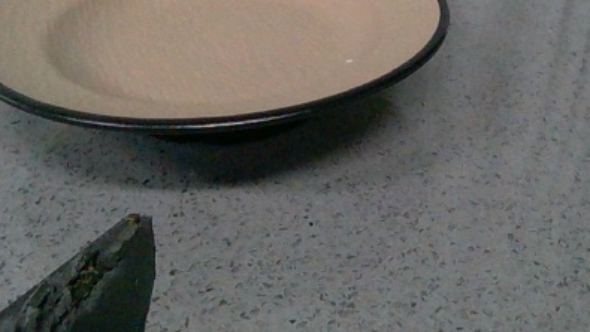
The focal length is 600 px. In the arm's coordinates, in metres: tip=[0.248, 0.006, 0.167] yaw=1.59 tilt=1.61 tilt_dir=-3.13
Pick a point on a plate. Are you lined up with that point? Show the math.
Plate: at (187, 36)
Spot straight below the gripper: below the picture
Offset right in the picture ≈ -0.089 m
Offset up in the picture ≈ 0.226 m
Picture right, in the arm's axes = (cos(yaw), sin(yaw)) = (cos(1.59), sin(1.59)) = (-0.019, 1.000)
Picture up, in the arm's axes = (-sin(yaw), cos(yaw)) = (-1.000, -0.019)
Move = offset right * picture right + offset up * picture up = -0.089 * (-0.019, 1.000) + 0.226 * (-1.000, -0.019) = (-0.224, -0.093) m
New position = tip + move = (0.248, 0.006) + (-0.224, -0.093) = (0.024, -0.087) m
Distance to move = sqrt((-0.224)^2 + (-0.093)^2) = 0.243 m
Lined up (within 0.02 m)? 0.243 >= 0.02, so no
